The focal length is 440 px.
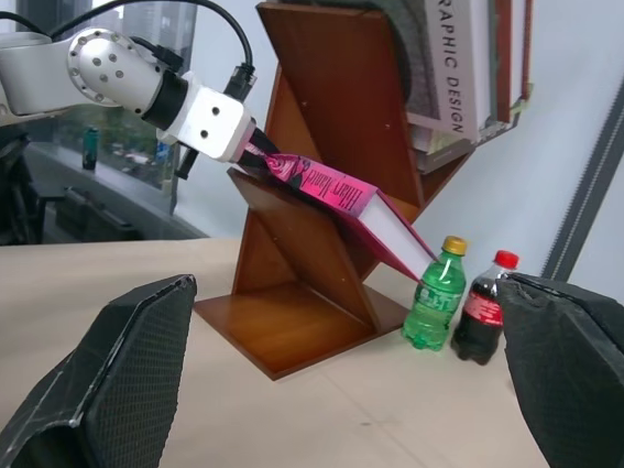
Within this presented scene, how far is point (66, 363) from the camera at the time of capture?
0.212 ft

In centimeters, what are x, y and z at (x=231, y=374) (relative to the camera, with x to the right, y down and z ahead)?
(-8.6, 14.9, 45.4)

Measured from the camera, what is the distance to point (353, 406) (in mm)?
449

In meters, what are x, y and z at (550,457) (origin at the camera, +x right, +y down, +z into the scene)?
(0.043, 0.041, 0.078)

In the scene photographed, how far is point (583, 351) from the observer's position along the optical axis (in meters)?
0.07

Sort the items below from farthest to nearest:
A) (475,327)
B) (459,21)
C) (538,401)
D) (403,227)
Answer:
(475,327), (403,227), (459,21), (538,401)

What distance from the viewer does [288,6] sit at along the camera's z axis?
17.72 inches

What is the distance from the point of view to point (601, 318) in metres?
0.07

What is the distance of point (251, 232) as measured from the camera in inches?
23.81

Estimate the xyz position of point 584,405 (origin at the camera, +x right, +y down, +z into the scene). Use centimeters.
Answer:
(4.4, 2.7, 6.9)

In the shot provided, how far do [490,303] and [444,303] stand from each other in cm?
5.8

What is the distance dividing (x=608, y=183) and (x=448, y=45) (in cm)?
56.4

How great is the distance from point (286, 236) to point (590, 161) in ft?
1.90

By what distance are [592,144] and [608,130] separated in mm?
31

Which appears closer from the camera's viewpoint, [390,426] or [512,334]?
[512,334]

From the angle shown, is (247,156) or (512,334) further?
(247,156)

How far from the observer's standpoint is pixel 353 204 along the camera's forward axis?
0.38m

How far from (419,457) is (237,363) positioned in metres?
0.21

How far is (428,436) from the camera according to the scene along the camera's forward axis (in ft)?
1.41

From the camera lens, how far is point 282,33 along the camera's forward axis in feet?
1.58

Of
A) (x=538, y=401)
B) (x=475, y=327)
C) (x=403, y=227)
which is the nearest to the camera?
(x=538, y=401)

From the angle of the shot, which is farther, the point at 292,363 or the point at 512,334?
the point at 292,363

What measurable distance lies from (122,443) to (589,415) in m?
0.07
